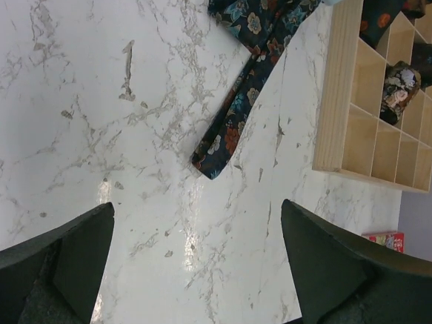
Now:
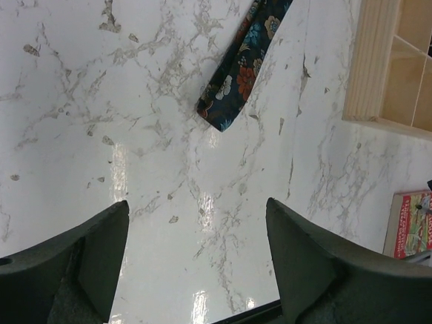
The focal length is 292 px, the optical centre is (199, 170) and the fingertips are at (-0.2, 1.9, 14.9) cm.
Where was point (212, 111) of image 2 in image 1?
[205, 163]
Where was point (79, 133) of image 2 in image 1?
[97, 179]
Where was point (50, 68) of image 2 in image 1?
[79, 128]
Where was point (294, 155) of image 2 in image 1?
[272, 199]
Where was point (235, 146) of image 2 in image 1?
[222, 191]
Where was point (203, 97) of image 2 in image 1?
[197, 151]
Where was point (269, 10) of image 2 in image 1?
[250, 84]
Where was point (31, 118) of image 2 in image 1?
[61, 167]
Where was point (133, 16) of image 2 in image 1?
[144, 89]
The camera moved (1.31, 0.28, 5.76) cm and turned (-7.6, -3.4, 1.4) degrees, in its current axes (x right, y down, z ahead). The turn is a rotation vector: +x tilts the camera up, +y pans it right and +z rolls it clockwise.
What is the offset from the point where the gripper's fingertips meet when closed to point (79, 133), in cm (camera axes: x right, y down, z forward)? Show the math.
Same point in image 1: (97, 179)
Lens distortion: small
Corrected for the turn = (97, 179) rotated by (7.6, 3.4, -1.4) degrees = (115, 143)
Shift in x = 115 - 79 = 36 px
Pixels from centre = 115 - 199 = -84 px
Depth = (focal length * move right - pixels from centre * move ahead) / shift = (292 * 1.31 - (-84) * 5.76) / 36 = (382.52 - (-483.84)) / 36 = 866.36 / 36 = 24.1 cm
Right of the camera = (x - centre x) * depth / focal length = (79 - 199) * 24.1 / 292 = -9.9 cm
Down from the camera = (y - centre y) * depth / focal length = (133 - 170) * 24.1 / 292 = -3.1 cm
From the fingertips = (right, down, depth) - fingertips = (-9.9, -3.1, 24.1) - (-0.2, 1.9, 14.9) = (-9.7, -5.0, 9.2) cm
If I closed now, would that point be between the fingertips? no
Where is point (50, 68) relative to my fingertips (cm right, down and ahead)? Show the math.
Same point in image 1: (79, 128)
Lens distortion: small
Corrected for the turn = (79, 128) rotated by (7.6, 3.4, -1.4) degrees = (94, 92)
Shift in x = 94 - 50 = 44 px
Pixels from centre = 94 - 199 = -105 px
Depth = (focal length * move right - pixels from centre * move ahead) / shift = (292 * 1.31 - (-105) * 5.76) / 44 = (382.52 - (-604.8)) / 44 = 987.32 / 44 = 22.4 cm
Right of the camera ≈ -11.6 cm
Down from the camera ≈ -7.9 cm
From the fingertips = (right, down, depth) - fingertips = (-11.6, -7.9, 22.4) - (-0.2, 1.9, 14.9) = (-11.4, -9.8, 7.5) cm
If I closed now, would that point be between the fingertips? no
